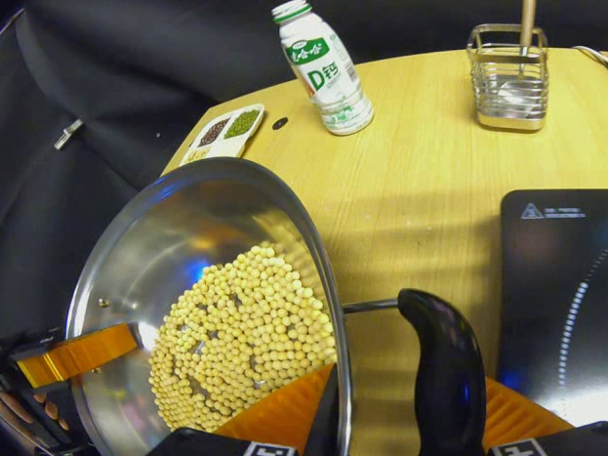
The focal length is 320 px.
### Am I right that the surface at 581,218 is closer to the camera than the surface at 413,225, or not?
yes

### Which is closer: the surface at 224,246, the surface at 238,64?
Closer: the surface at 224,246

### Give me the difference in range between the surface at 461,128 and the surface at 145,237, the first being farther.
by 5.1 centimeters

